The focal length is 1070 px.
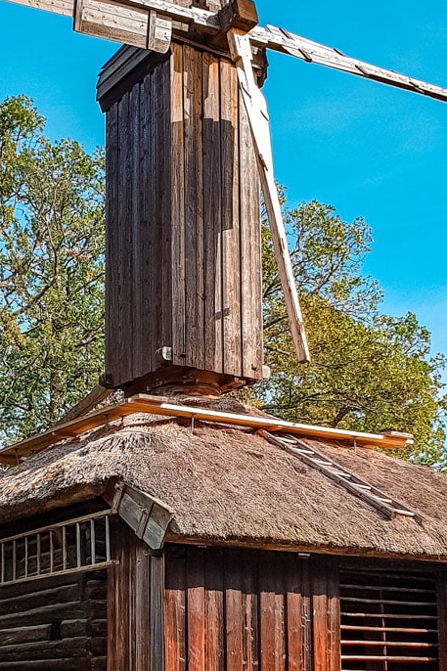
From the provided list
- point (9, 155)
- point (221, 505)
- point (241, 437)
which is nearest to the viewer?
point (221, 505)

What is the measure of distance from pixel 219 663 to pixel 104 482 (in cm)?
230

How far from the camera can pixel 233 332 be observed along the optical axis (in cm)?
1498

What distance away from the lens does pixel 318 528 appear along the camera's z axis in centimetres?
1203

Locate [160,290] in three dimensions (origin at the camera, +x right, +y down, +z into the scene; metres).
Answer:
(-0.85, -0.61, 14.65)

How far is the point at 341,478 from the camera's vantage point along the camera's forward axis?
1399 cm

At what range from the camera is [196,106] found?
605 inches

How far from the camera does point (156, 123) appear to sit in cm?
1524

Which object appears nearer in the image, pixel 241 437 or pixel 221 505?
pixel 221 505

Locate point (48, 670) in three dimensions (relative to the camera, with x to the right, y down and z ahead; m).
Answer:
(-2.11, 4.04, 12.63)

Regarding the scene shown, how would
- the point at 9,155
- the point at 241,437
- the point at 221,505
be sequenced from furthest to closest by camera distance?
the point at 9,155
the point at 241,437
the point at 221,505

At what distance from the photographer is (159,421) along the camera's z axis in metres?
13.7

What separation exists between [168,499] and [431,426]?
17340 millimetres

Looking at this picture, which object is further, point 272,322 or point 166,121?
point 272,322

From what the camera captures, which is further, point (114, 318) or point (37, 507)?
point (114, 318)

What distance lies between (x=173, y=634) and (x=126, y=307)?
5806 millimetres

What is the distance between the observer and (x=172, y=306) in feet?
47.4

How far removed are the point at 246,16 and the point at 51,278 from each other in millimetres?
12456

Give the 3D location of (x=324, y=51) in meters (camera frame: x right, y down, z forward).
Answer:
(1.55, -4.38, 17.14)

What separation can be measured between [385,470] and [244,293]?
3324mm

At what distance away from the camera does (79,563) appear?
39.5ft

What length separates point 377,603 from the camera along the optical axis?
44.3 ft

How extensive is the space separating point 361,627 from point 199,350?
423 cm
